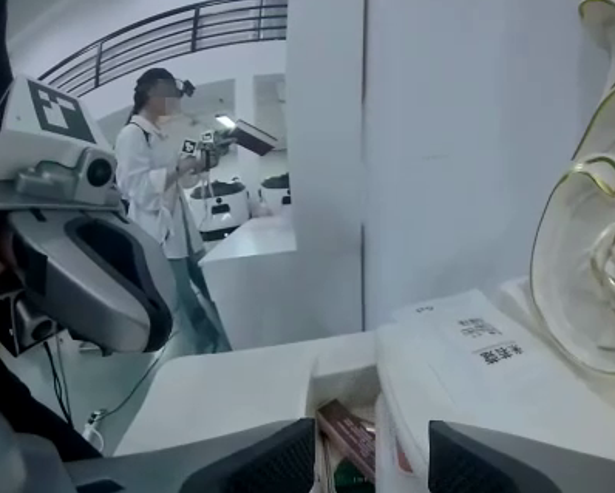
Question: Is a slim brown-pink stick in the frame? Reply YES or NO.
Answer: YES

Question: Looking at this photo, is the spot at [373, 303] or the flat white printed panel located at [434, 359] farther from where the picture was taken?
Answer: the spot at [373, 303]

